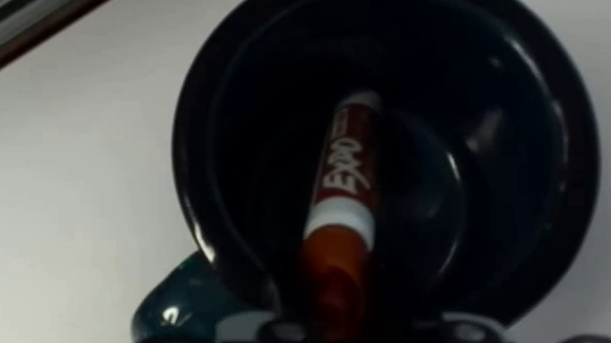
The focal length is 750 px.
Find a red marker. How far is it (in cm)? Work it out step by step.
Position in the image: (342, 211)
Endpoints: (309, 212), (374, 221)
Apparent size = √((374 - 309)² + (221 - 212)²) = 66 px
Physical size ≈ 1.5 cm
Depth = focal length · physical size / apparent size = 750 · 1.5 / 66 = 17.0 cm
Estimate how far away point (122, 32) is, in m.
0.298
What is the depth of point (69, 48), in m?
0.299
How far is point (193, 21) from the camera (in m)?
0.296
